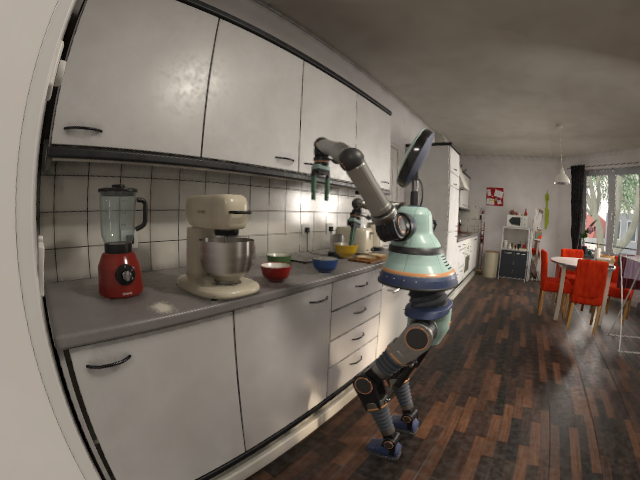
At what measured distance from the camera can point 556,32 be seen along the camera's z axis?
1.351m

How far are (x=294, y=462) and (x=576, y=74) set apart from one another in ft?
12.081

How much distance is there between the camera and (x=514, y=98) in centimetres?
272.2

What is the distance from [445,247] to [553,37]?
8.446ft

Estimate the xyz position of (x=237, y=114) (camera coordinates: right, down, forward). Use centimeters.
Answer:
(-36.1, -54.9, 121.3)

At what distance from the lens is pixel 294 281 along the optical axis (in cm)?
126.7

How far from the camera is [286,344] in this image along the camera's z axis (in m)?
1.227

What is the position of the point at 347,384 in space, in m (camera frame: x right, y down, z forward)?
(0.167, 0.879, 1.693)

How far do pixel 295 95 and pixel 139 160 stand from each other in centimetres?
92.1

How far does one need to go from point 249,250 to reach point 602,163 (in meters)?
6.225

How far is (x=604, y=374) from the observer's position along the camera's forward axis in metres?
1.575

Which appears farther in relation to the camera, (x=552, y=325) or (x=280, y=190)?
(x=552, y=325)

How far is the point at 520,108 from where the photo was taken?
9.707 feet

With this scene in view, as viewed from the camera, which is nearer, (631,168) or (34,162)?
(34,162)

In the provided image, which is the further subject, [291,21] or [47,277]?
[291,21]

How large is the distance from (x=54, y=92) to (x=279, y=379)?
1579 millimetres

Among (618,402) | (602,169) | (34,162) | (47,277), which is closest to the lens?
(34,162)

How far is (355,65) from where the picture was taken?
2554 millimetres

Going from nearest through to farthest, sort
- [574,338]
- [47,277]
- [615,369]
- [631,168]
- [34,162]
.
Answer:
[34,162]
[47,277]
[615,369]
[574,338]
[631,168]

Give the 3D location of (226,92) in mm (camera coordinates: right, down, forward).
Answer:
(-400, -631, 1148)

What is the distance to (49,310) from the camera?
2.092 feet

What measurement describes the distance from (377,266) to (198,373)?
1.220 meters

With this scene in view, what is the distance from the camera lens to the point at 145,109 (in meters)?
0.880
